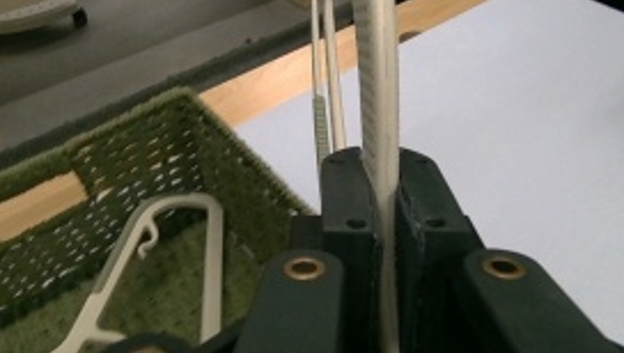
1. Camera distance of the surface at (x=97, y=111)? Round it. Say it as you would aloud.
one hundred forty-eight centimetres
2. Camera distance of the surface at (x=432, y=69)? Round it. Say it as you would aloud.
fifty-eight centimetres
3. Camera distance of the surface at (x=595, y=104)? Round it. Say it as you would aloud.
fifty-three centimetres
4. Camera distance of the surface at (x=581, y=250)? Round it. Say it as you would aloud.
forty centimetres
